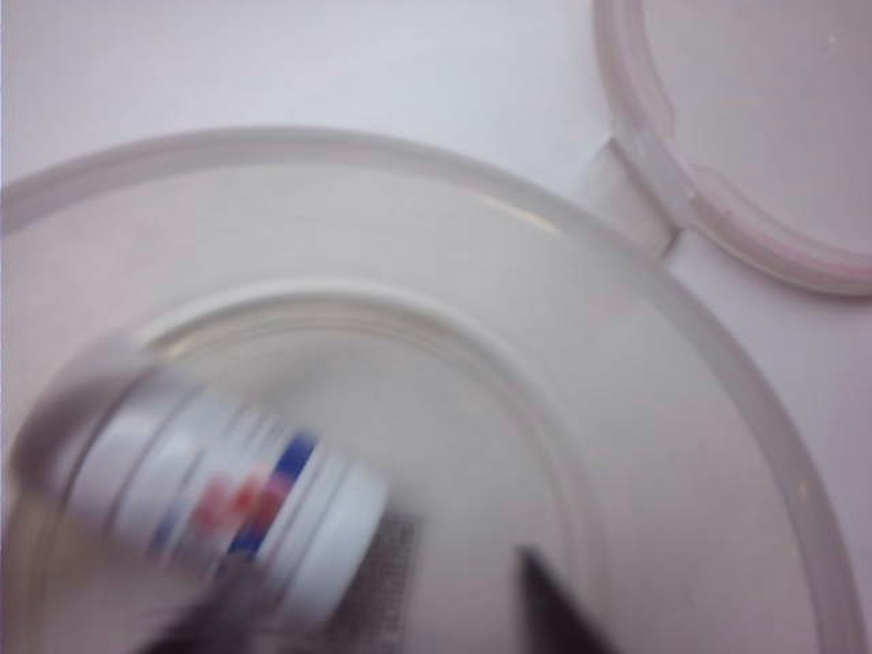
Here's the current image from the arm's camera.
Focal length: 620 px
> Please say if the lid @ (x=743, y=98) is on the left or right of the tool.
Right, as far as I can tell.
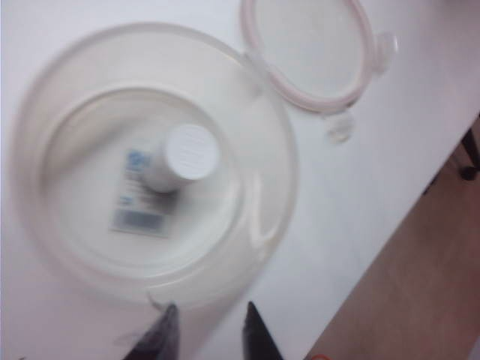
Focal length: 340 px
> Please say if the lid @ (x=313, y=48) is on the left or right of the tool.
Right, as far as I can tell.
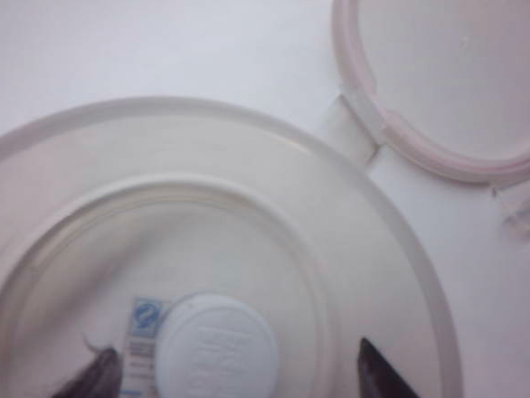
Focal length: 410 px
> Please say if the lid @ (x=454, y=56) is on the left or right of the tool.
Right, as far as I can tell.
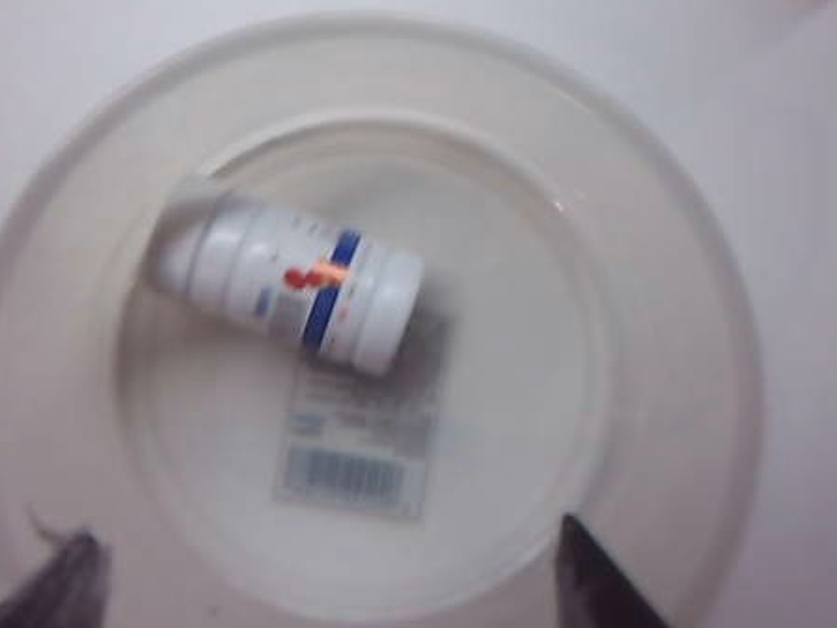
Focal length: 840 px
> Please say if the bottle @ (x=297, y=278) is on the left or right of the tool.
Left, as far as I can tell.
